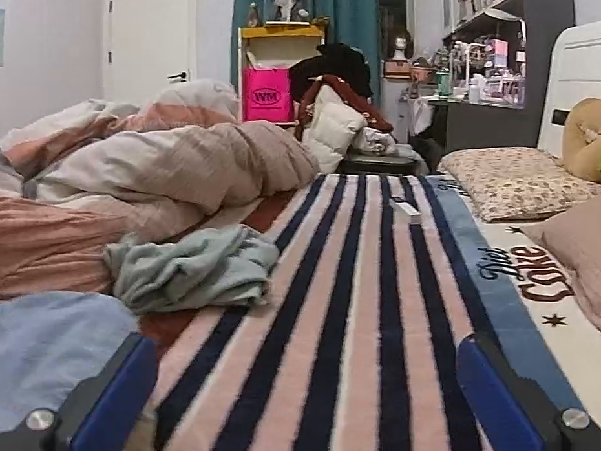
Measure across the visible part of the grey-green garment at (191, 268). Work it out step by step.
Actual size ≈ 10.4 cm
Endpoints: (189, 234), (195, 308)
Size in the image = sqrt((195 - 189)^2 + (308 - 234)^2) = 74 px
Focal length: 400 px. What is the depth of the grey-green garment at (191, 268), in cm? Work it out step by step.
Distance = focal length * actual size / size in the image = 400 * 10.4 / 74 = 56.2 cm
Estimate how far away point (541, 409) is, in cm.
7.1
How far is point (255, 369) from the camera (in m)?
0.419
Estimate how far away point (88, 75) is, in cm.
290.9
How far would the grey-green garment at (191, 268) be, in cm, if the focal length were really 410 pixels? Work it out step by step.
Distance = focal length * actual size / size in the image = 410 * 10.4 / 74 = 57.6 cm
